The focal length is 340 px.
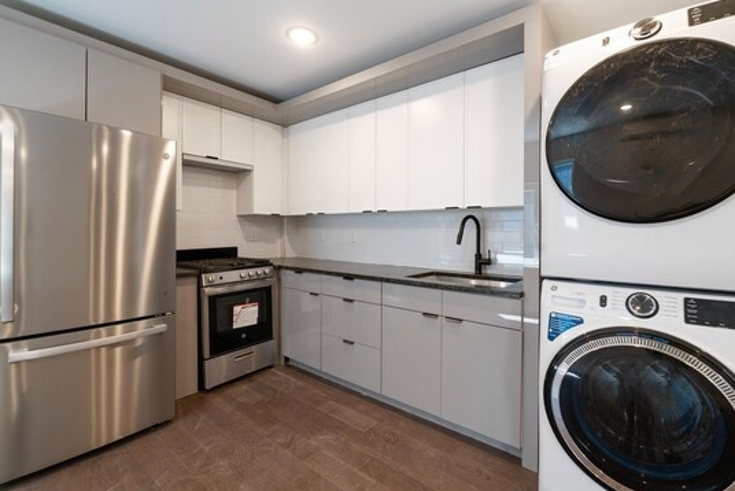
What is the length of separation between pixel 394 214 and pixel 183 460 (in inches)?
84.4

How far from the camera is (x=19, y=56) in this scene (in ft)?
5.85

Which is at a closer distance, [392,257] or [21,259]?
[21,259]

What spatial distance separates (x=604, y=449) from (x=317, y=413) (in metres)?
1.64

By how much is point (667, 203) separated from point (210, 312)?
271 cm

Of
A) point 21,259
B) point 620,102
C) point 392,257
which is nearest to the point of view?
point 620,102

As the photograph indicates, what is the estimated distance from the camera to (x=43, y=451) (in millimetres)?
1774

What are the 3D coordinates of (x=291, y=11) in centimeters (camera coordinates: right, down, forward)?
(-40, -127, 183)

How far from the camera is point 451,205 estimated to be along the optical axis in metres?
2.23

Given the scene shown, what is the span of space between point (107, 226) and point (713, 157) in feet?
8.73

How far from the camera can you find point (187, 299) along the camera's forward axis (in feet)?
8.16

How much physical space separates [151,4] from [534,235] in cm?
231

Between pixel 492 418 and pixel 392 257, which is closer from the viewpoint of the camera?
pixel 492 418

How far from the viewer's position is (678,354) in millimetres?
1044

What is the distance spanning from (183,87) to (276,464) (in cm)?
256

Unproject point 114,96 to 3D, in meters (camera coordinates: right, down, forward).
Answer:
(-1.45, -0.86, 2.05)

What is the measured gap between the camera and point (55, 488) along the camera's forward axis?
1703 millimetres

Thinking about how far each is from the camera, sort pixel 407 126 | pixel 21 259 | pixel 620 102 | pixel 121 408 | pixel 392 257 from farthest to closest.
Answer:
pixel 392 257
pixel 407 126
pixel 121 408
pixel 21 259
pixel 620 102

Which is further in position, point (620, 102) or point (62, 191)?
point (62, 191)

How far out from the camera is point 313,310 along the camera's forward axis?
8.95ft

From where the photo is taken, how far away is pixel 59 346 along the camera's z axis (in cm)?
178

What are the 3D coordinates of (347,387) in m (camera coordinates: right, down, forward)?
(-0.13, 1.07, 2.59)

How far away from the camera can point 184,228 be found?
9.99 ft
